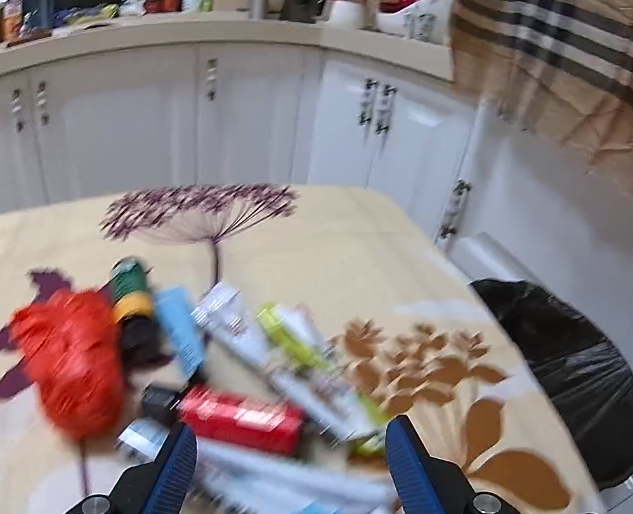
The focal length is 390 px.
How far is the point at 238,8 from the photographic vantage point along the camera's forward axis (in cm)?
128.7

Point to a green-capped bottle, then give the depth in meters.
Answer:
[130, 286], 0.198 meters

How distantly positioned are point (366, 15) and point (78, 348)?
1.35m

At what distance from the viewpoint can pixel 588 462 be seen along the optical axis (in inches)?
12.30

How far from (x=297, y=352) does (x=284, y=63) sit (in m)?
1.01

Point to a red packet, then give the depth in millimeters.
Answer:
(243, 420), 139 millimeters

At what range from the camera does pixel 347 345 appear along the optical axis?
211 millimetres

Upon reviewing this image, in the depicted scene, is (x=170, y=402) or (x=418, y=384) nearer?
(x=170, y=402)

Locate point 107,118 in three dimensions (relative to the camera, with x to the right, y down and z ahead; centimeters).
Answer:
(-52.5, -38.7, 86.5)

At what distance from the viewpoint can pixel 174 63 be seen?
870 millimetres

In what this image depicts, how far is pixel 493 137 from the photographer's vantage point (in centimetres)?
58.7

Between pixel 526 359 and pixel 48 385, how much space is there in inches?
20.50

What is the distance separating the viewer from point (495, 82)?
50.4cm

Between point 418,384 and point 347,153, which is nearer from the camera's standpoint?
point 418,384

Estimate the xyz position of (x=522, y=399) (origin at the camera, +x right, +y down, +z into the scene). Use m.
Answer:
(0.123, 0.077, 0.193)

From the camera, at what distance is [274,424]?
0.456 feet

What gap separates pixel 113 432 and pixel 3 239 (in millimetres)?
235

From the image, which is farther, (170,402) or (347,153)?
(347,153)

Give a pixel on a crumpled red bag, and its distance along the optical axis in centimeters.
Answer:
[71, 365], 12.5 centimeters

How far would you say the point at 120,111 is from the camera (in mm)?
876
